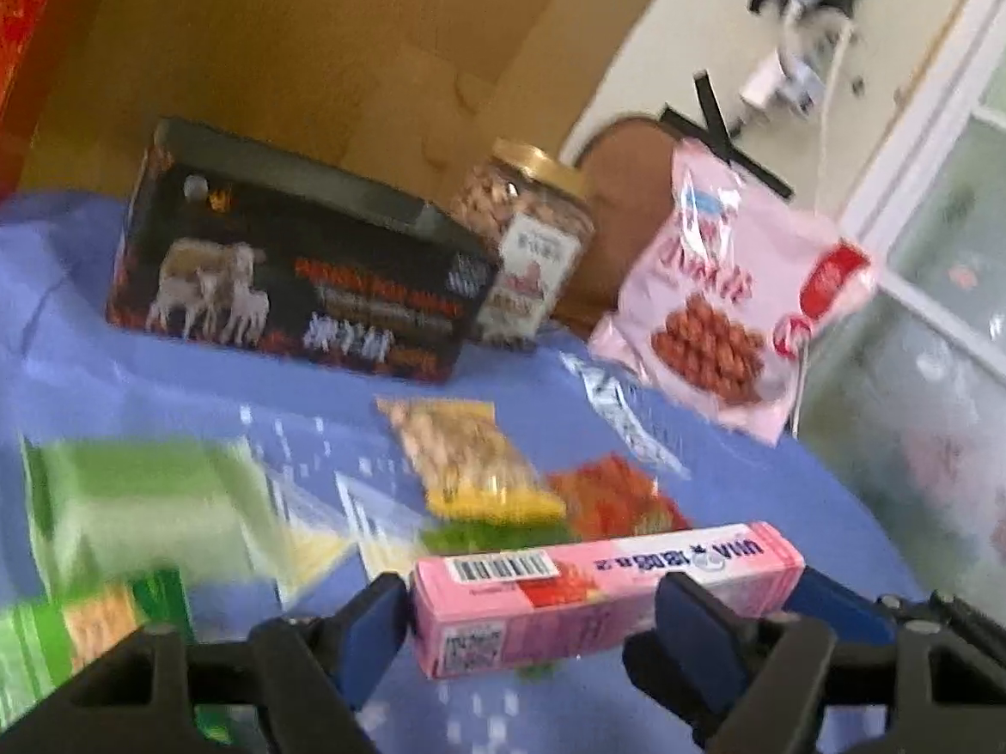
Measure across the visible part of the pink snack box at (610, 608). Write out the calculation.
True size ≈ 2.8 cm
Edges: (603, 540), (615, 647)
Size in pixels = √((615 − 603)² + (647 − 540)²) = 108 px
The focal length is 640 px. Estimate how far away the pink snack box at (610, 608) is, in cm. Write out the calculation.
Depth = focal length × true size / size in pixels = 640 × 2.8 / 108 = 16.6 cm
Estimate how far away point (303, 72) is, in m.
0.396
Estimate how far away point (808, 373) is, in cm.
80.9
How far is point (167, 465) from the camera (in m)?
0.176
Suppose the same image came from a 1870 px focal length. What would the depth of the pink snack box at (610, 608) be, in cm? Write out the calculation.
Depth = focal length × true size / size in pixels = 1870 × 2.8 / 108 = 48.5 cm
